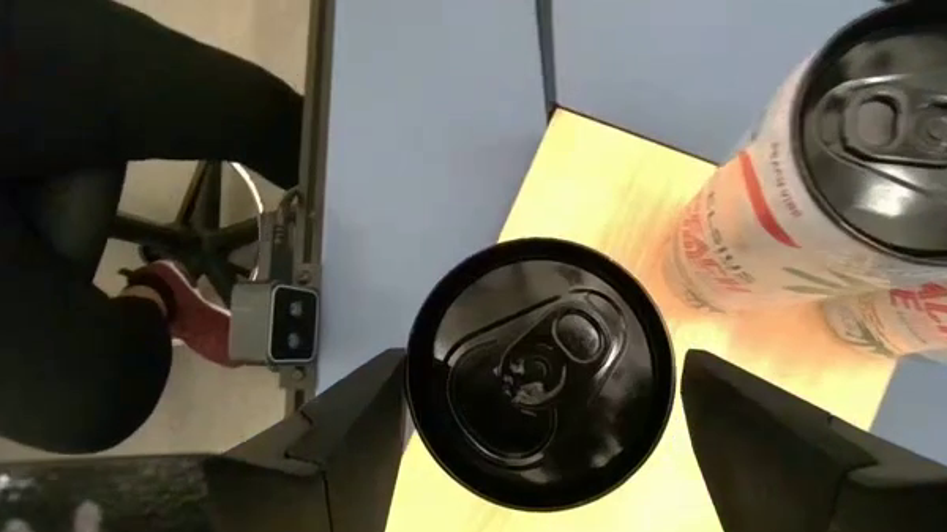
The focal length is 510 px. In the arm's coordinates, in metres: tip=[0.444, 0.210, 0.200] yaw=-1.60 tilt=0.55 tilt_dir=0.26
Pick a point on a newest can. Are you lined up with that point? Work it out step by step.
Newest can: pixel (537, 371)
Where the gripper would land: (555, 372)
Error right in the picture ≈ -0.003 m
Error up in the picture ≈ 0.000 m
Picture right, in the arm's axes = (cos(yaw), sin(yaw)) = (cos(-1.60), sin(-1.60)) = (-0.029, -1.000)
Picture up, in the arm's axes = (-sin(yaw), cos(yaw)) = (1.000, -0.029)
Move = error right × picture right + error up × picture up = -0.003 × (-0.029, -1.000) + 0.000 × (1.000, -0.029) = (0.000, 0.003) m
New position = tip + move = (0.444, 0.210) + (0.000, 0.003) = (0.444, 0.213) m
Length of the move = √(0.000² + 0.003²) = 0.003 m
Lined up (within 0.02 m)? 0.003 < 0.02, so yes
